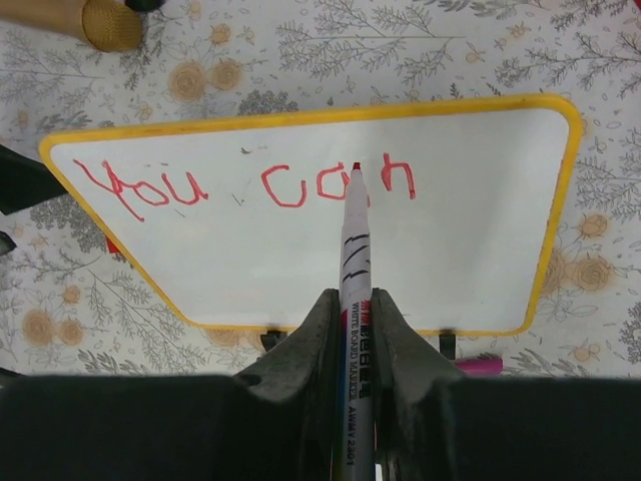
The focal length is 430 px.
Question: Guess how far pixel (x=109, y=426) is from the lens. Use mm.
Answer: Roughly 33 millimeters from the viewpoint.

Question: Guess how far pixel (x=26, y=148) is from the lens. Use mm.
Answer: Roughly 483 millimeters from the viewpoint.

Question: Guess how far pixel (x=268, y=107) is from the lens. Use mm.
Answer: Roughly 408 millimeters from the viewpoint.

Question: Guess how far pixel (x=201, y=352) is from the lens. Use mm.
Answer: Roughly 432 millimeters from the viewpoint.

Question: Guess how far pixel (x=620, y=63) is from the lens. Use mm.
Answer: Roughly 326 millimeters from the viewpoint.

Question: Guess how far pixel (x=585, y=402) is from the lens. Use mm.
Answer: Roughly 30 millimeters from the viewpoint.

